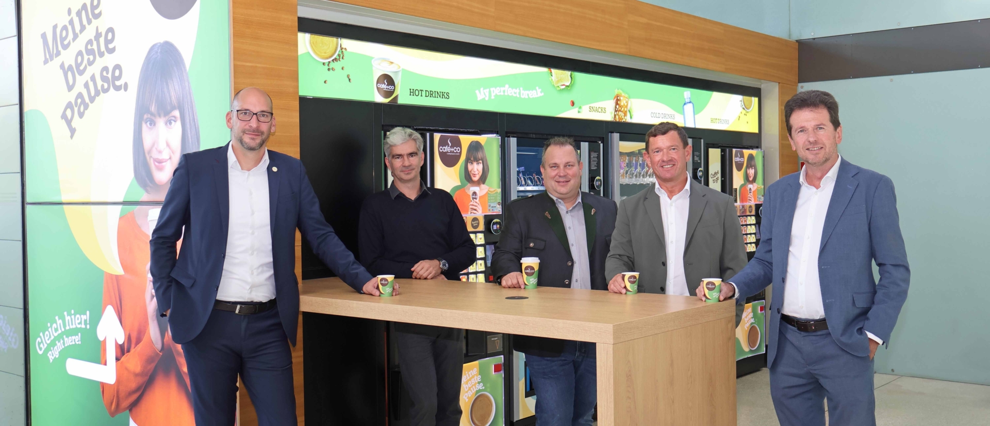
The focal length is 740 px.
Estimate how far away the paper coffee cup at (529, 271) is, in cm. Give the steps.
Opposite edges: (529, 257), (529, 289)
Physical span ≈ 14.3 cm
Span in pixels = 289 − 257 = 32 px
Distance = focal length × physical span ÷ span in pixels = 740 × 14.3 ÷ 32 = 330.7 cm
